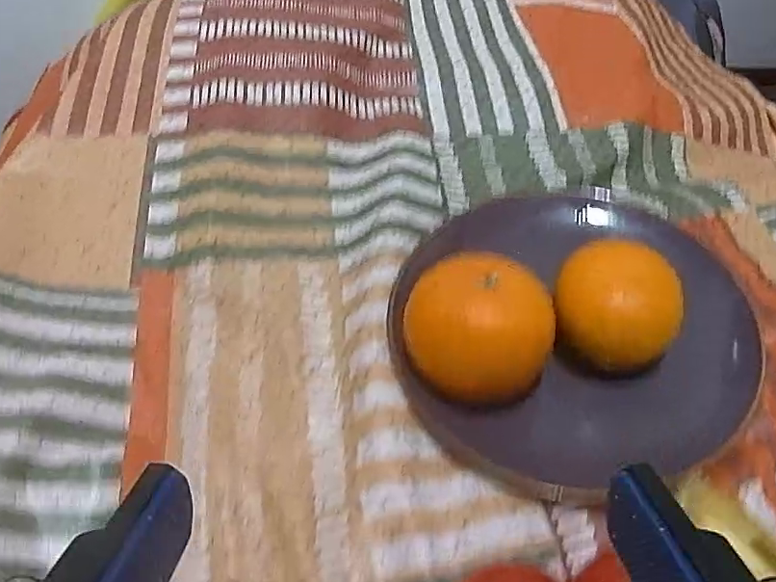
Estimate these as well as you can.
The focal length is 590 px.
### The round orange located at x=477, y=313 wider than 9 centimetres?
no

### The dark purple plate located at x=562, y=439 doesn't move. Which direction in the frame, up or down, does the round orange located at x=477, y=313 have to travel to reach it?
down

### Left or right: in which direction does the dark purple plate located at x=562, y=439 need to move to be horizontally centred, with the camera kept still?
left

